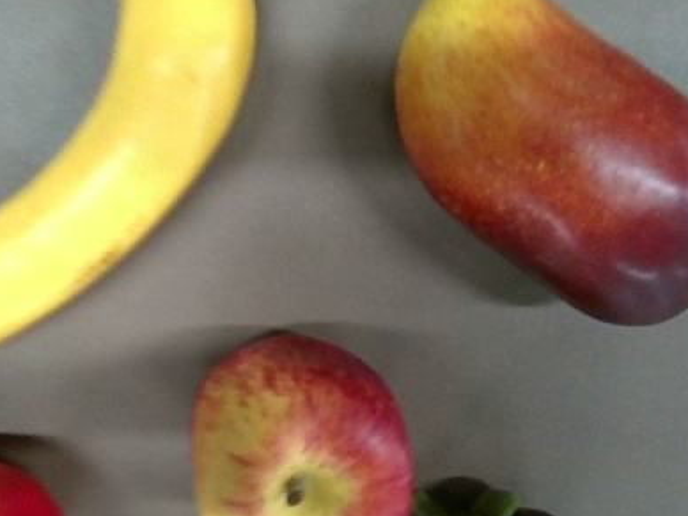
> If I'm looking through this camera, how far away is the apple at (302,456)? Give it in metres.
0.189 metres
> Measure the point at (100,445) to the apple at (302,456), straight line. Give it in metres.
0.096 metres
> is the camera less than 0.5 metres away from the point at (417,142)
Yes
> Which one is closer up, the point at (440,36) or the point at (414,410)?
The point at (440,36)
> Tell me the distance from the viewpoint to the point at (550,242). Give it in metres.
0.199 metres
